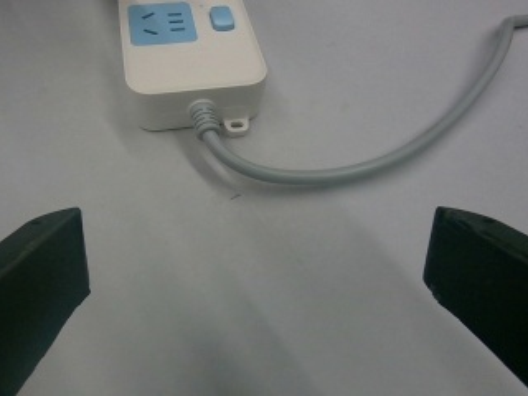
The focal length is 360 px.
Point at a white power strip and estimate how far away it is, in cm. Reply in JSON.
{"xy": [192, 51], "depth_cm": 17.7}
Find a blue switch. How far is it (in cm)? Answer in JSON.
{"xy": [225, 23], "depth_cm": 18.8}
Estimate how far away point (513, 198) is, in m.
0.176
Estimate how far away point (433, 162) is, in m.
0.184
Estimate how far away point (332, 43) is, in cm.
22.8
